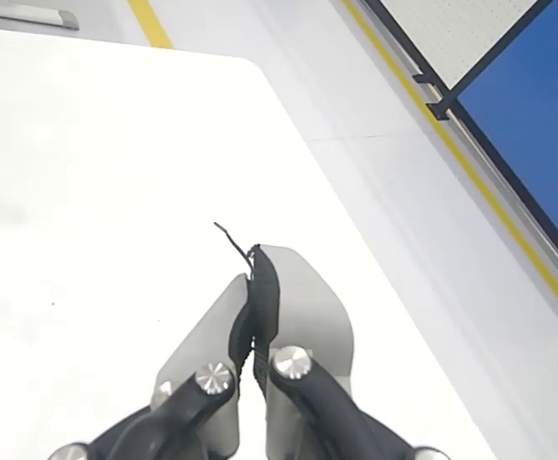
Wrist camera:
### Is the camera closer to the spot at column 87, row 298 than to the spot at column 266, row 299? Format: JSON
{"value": false}

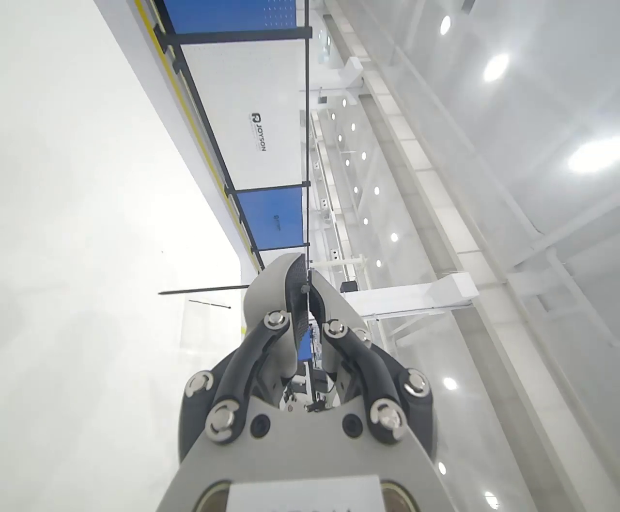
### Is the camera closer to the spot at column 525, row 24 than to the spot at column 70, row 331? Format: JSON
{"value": false}

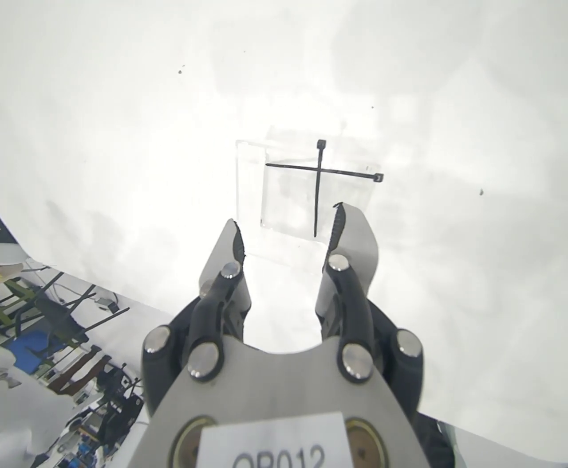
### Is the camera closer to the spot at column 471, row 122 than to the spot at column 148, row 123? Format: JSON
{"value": true}

